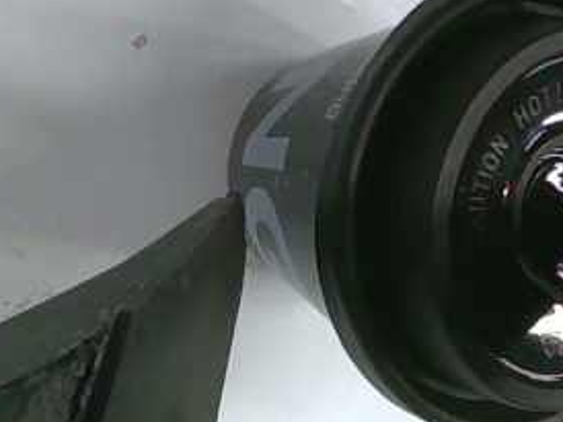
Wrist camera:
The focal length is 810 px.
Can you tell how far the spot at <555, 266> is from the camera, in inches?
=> 5.4 in
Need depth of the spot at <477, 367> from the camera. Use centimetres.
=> 13.2 cm
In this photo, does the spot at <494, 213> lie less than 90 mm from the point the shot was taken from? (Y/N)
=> N
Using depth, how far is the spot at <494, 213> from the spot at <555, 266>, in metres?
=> 0.017 m
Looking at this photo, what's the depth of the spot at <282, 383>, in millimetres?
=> 240 mm
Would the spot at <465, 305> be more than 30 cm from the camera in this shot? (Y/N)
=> N
